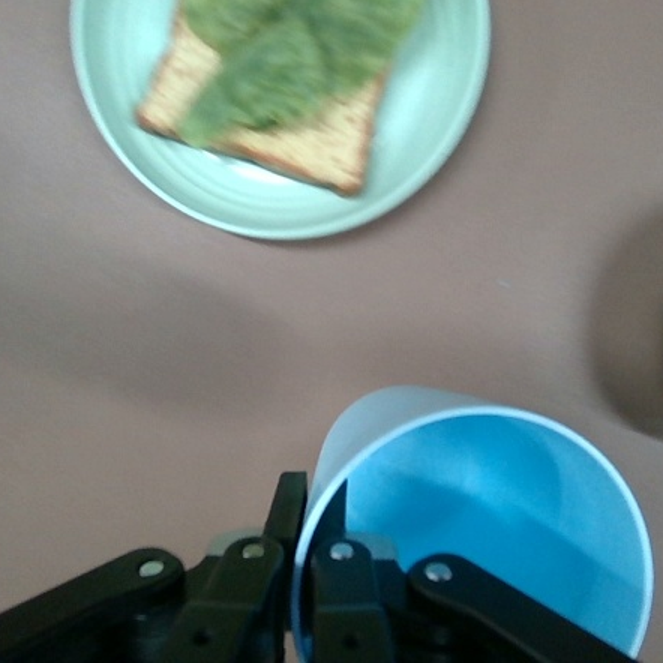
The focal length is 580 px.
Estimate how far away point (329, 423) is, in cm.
32.0
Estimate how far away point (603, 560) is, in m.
0.14
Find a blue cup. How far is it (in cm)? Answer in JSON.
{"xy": [482, 482], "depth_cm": 19.1}
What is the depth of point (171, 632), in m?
0.09
